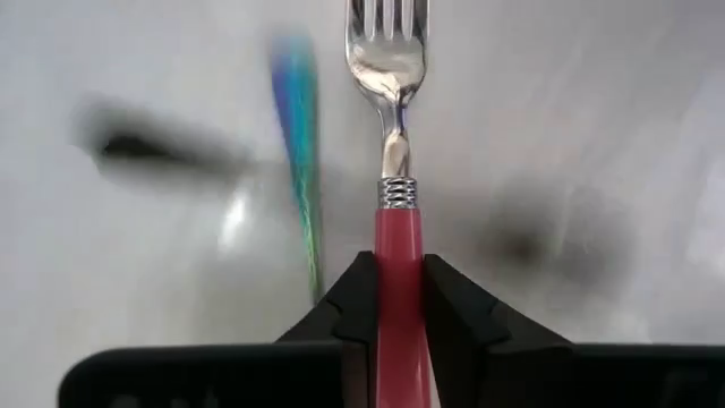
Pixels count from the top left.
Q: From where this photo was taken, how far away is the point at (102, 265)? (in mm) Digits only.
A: 148
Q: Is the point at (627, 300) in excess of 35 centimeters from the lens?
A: nope
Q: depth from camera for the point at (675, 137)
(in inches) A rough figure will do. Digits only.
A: 7
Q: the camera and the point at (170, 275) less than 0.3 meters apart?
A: yep
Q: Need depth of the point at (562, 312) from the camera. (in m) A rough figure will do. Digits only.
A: 0.16
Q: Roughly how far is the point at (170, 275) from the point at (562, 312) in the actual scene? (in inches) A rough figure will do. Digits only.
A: 7
